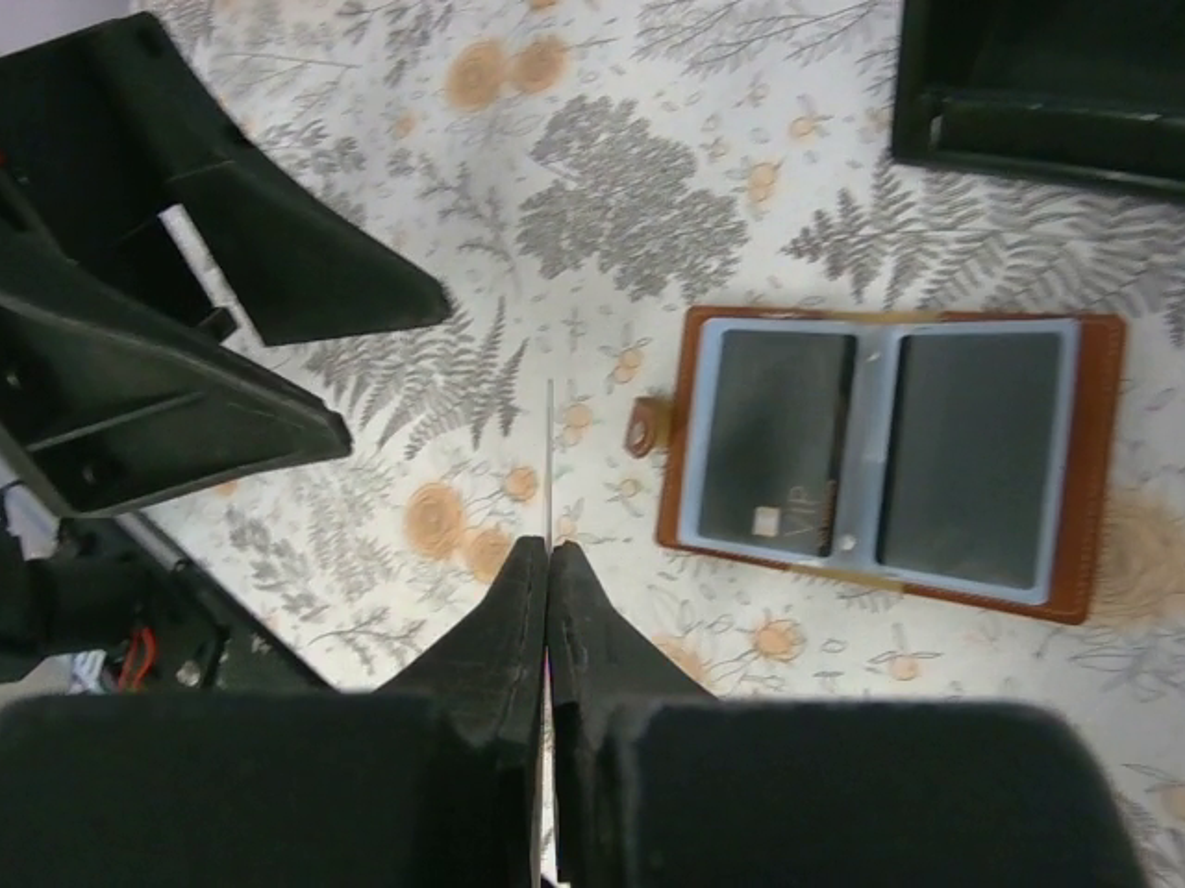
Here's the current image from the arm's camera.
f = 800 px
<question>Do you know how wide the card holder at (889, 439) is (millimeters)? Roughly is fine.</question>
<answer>103</answer>
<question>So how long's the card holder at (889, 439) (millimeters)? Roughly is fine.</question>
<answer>153</answer>
